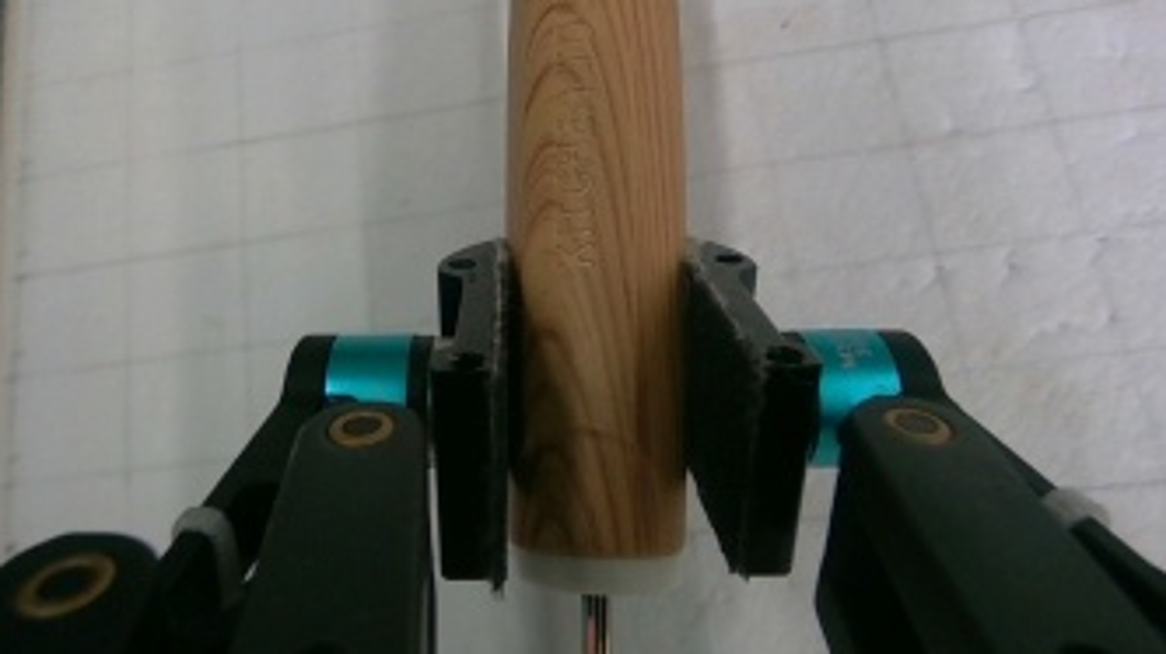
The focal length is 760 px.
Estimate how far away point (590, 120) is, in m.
0.084
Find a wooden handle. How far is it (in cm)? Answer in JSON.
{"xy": [597, 169], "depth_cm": 8.3}
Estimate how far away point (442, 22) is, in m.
0.146
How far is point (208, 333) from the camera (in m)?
0.138
